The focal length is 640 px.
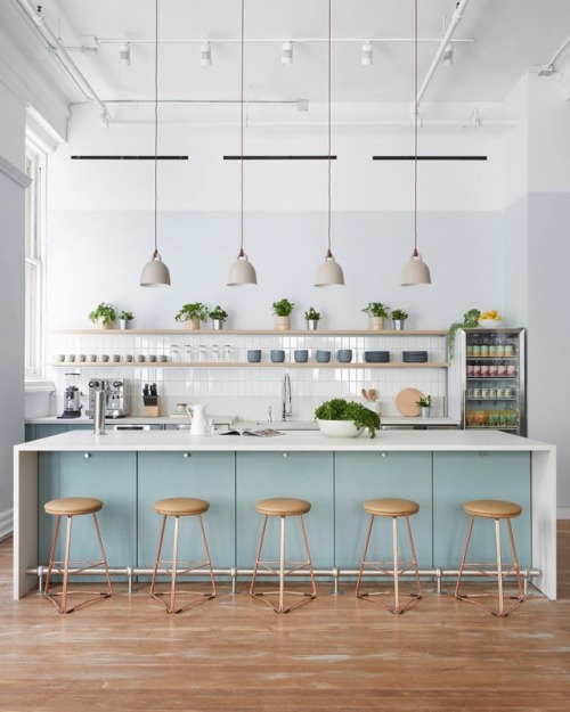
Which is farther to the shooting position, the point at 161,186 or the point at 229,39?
the point at 161,186

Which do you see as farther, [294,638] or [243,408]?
[243,408]

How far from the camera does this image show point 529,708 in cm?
247

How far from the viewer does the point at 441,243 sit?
662 centimetres

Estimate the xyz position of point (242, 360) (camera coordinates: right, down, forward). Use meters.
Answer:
(-0.44, 0.05, 6.61)

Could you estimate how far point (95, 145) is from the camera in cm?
662

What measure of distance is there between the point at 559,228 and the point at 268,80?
3.06 metres

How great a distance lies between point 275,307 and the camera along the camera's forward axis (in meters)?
6.41

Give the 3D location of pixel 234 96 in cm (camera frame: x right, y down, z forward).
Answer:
(-51, -261, 642)

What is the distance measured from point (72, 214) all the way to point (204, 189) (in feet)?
4.55

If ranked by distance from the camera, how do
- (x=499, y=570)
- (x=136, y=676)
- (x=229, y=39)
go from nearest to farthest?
(x=136, y=676) < (x=499, y=570) < (x=229, y=39)

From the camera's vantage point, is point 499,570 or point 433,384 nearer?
point 499,570

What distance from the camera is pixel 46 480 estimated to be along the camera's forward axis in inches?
156

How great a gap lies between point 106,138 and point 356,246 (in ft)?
9.24

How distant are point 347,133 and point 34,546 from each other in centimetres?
488

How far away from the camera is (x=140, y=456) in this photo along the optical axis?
13.0ft

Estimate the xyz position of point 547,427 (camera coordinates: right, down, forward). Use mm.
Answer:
(2430, 664, 5914)

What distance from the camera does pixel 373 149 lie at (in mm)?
6617

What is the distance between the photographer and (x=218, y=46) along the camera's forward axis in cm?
541

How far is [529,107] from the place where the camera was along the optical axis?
19.7 ft

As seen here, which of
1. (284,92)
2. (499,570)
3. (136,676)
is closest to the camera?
(136,676)

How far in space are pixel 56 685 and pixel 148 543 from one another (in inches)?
50.1

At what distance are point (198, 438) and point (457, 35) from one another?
3902 mm
